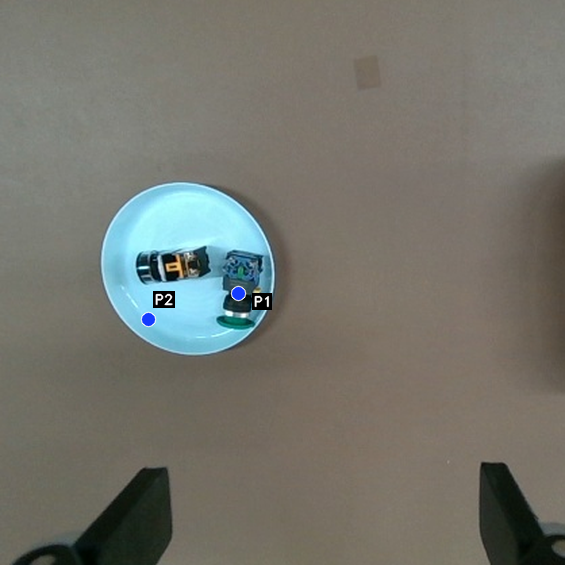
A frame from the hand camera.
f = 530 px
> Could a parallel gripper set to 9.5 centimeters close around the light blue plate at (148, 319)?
no
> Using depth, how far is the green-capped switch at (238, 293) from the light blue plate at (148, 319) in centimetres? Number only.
11.6
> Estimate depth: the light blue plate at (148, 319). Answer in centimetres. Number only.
57.3
